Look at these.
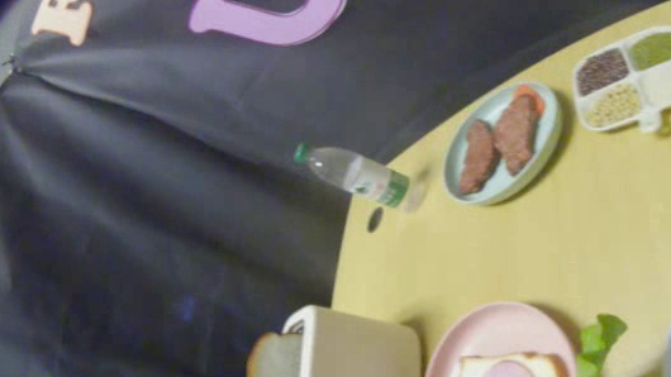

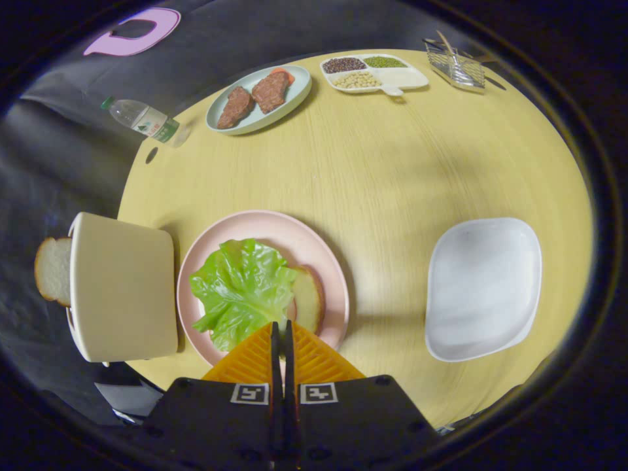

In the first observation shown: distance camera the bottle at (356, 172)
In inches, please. approx. 26.3in
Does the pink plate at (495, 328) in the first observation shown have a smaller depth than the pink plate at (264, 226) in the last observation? no
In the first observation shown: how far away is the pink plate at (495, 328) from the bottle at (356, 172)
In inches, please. approx. 14.4in
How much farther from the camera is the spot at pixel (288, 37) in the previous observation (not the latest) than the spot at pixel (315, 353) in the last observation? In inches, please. 28.0in
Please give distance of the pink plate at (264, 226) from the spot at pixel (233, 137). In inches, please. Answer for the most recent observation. approx. 8.7in
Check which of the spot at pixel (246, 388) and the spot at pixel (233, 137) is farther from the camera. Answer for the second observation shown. the spot at pixel (233, 137)
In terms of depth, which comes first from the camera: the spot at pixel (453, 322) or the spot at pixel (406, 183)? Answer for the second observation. the spot at pixel (453, 322)
